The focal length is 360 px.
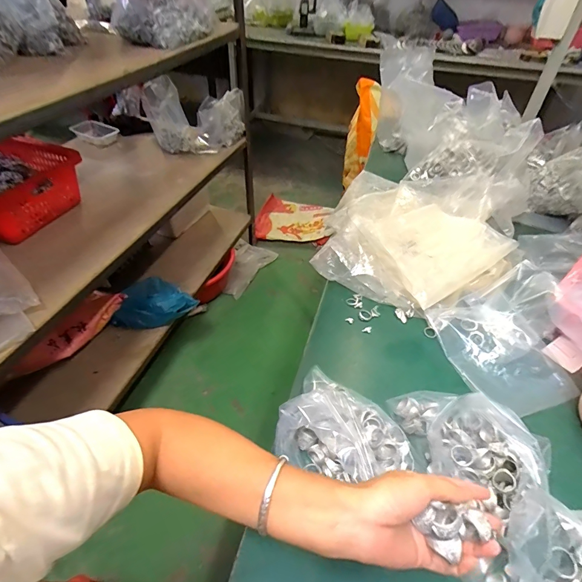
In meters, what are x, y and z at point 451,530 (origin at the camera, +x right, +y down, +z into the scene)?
(0.132, 0.197, 0.295)

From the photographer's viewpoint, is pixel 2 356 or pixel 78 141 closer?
pixel 2 356

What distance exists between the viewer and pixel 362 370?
558 millimetres

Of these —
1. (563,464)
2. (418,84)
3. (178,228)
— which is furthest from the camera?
(178,228)

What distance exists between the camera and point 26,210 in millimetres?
911

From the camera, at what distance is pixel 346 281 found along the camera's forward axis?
2.140 feet

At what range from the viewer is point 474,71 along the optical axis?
3.577ft

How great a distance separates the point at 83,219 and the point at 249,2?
1694 millimetres

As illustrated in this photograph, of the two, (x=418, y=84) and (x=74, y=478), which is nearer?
(x=74, y=478)

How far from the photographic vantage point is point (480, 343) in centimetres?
58.9

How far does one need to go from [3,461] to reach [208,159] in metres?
1.19

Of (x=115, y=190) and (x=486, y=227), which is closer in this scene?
(x=486, y=227)

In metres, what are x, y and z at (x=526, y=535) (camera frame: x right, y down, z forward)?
(0.251, 0.262, 0.384)

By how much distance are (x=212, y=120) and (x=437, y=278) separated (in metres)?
1.00

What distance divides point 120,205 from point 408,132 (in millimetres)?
898

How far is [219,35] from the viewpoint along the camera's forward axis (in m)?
1.00

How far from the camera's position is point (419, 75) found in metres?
1.04

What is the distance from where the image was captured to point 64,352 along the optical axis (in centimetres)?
105.9

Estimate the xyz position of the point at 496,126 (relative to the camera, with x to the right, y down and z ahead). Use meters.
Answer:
(0.543, -0.436, 0.948)

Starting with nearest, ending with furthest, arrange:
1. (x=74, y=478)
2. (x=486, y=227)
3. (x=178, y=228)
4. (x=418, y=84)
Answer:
(x=74, y=478), (x=486, y=227), (x=418, y=84), (x=178, y=228)

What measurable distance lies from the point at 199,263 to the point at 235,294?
24.6 cm

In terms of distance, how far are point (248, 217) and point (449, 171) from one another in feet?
3.05

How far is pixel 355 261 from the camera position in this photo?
653 millimetres
